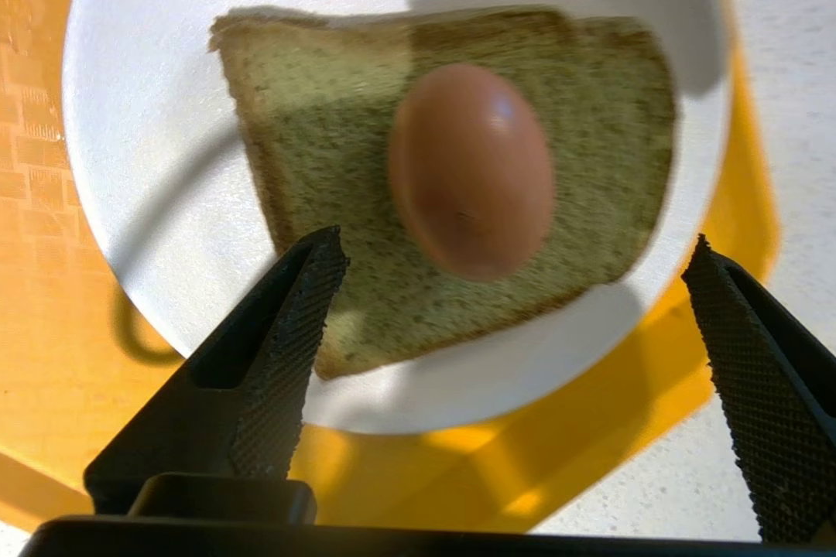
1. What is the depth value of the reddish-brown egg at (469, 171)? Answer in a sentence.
I'd say 123 millimetres.
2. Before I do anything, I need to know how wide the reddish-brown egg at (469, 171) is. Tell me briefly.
Close to 44 millimetres.
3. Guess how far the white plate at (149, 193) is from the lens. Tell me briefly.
Maybe 138 millimetres.
